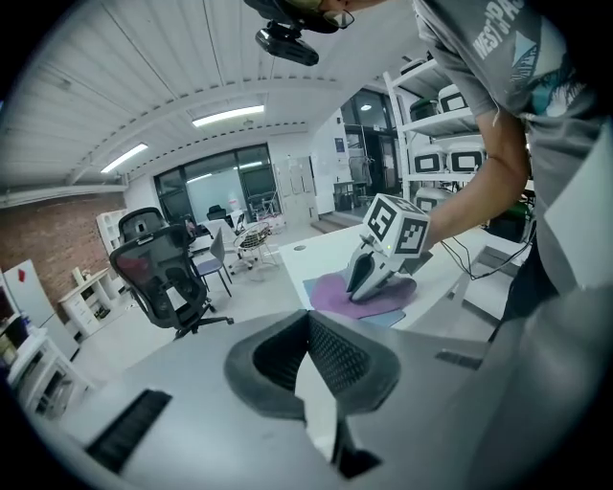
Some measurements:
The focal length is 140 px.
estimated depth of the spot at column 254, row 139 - 3327 mm.
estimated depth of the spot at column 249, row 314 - 1334 mm.
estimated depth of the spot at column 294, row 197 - 3692 mm.
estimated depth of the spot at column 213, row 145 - 3062 mm.
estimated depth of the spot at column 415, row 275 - 332 mm.
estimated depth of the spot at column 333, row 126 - 3755 mm.
